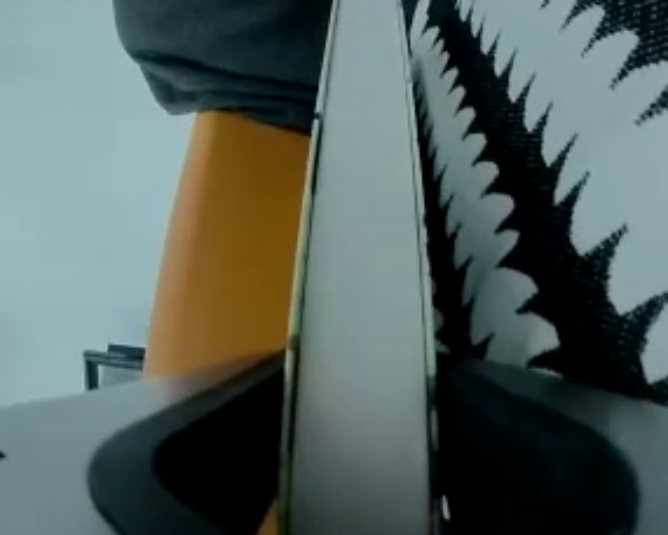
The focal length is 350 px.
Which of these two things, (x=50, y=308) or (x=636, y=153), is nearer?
(x=636, y=153)

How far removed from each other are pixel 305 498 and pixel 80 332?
167.1 cm

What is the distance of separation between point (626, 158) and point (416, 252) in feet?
0.203

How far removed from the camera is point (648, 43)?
0.052 meters

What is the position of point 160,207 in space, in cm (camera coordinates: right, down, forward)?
(-34.4, -10.7, 66.6)

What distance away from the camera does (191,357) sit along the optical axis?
230 mm

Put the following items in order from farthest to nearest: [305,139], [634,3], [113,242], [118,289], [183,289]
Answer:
[118,289], [113,242], [305,139], [183,289], [634,3]

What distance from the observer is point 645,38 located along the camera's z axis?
0.052 meters

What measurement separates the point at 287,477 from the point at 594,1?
0.495 ft

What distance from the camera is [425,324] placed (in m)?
0.100

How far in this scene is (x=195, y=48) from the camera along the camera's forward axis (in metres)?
0.282

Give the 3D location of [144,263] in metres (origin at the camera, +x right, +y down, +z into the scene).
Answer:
(-0.482, 0.004, 0.867)

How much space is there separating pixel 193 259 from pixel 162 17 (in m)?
0.230

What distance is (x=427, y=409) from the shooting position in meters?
0.093

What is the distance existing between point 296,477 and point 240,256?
18.8 centimetres

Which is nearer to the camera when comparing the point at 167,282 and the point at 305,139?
the point at 167,282

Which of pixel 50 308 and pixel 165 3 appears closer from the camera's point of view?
pixel 165 3

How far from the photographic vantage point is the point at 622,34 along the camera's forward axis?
2.26 inches

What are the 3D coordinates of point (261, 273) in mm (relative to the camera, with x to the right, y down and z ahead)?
(-52, 5, 255)

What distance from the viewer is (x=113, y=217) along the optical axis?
0.687 metres

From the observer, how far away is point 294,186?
11.33 inches

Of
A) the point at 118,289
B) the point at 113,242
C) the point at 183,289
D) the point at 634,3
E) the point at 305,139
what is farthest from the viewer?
the point at 118,289
